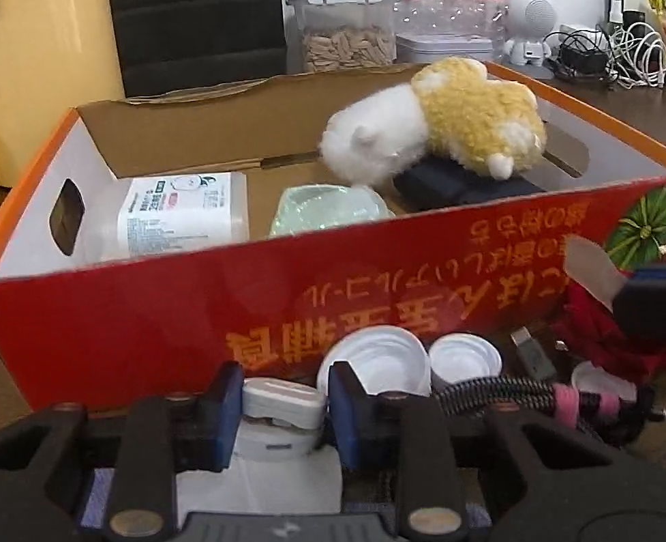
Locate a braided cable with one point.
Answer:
(517, 394)

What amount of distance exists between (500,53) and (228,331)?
625 millimetres

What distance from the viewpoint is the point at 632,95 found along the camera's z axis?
1.959ft

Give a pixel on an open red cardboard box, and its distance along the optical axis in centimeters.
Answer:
[428,284], 18.9 centimeters

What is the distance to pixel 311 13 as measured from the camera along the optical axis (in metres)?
0.48

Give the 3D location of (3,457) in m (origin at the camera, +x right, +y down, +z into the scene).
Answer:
(-0.060, 0.035, 0.075)

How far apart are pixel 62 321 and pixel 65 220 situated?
10.7 centimetres

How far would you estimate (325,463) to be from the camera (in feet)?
0.51

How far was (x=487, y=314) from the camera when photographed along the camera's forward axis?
210 millimetres

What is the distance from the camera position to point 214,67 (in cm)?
49.5

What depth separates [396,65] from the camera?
36.9 centimetres

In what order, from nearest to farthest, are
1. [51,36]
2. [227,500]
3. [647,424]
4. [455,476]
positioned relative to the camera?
[455,476], [227,500], [647,424], [51,36]

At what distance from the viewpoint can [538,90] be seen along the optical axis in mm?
325

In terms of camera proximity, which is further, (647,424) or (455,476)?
(647,424)

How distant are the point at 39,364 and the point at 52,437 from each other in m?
0.10

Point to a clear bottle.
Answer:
[183, 216]

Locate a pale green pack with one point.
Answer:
(333, 220)

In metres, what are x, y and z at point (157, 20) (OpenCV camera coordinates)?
(-0.178, -0.258, 0.457)

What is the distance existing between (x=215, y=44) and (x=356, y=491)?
1.532 feet

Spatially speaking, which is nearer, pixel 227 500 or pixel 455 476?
pixel 455 476

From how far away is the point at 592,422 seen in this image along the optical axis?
0.16m

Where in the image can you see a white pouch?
(263,488)
